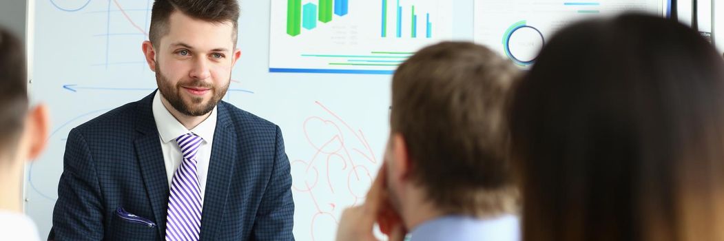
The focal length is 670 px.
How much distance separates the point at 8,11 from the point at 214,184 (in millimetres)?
1204

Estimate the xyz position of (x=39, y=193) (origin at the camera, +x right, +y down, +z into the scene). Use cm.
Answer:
(-114, 26, 238)

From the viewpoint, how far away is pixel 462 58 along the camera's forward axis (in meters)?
0.87

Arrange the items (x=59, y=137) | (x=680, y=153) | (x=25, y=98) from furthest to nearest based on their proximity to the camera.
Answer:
(x=59, y=137)
(x=25, y=98)
(x=680, y=153)

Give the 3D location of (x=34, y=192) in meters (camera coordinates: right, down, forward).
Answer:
(-1.16, 0.26, 2.38)

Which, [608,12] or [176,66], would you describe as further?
[176,66]

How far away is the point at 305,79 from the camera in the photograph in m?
2.46

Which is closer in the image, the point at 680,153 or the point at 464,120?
the point at 680,153

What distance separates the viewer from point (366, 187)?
8.32 ft

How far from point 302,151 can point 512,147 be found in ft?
6.31

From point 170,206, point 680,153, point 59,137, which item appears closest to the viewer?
point 680,153

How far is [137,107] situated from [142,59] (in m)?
0.64

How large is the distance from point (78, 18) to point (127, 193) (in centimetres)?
97

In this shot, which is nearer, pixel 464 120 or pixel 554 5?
pixel 464 120

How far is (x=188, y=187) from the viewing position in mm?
1720

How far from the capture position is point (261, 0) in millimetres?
2457

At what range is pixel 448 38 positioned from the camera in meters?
2.54

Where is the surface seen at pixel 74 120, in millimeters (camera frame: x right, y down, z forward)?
(-1022, 1, 2387)

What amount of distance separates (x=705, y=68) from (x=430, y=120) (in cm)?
38

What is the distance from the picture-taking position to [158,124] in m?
1.79

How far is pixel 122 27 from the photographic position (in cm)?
240

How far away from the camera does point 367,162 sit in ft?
8.22

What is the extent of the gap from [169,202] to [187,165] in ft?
0.34
